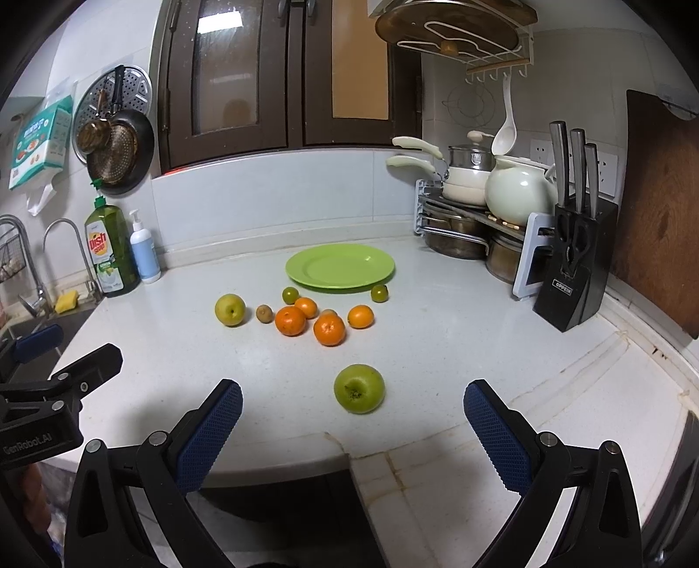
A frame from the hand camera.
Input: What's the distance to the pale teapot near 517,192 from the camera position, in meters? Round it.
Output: 0.39m
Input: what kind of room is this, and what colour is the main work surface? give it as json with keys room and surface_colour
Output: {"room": "kitchen", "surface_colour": "white"}
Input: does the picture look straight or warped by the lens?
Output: it looks warped, with a wide fisheye-style view and dark rounded corners.
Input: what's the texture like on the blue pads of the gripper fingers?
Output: a fine grid of small bumps
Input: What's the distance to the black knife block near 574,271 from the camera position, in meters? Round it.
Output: 0.32m
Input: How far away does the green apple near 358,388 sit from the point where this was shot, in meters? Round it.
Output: 0.24m
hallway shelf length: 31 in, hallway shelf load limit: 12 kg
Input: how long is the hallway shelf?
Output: the hallway shelf is 31 in long.
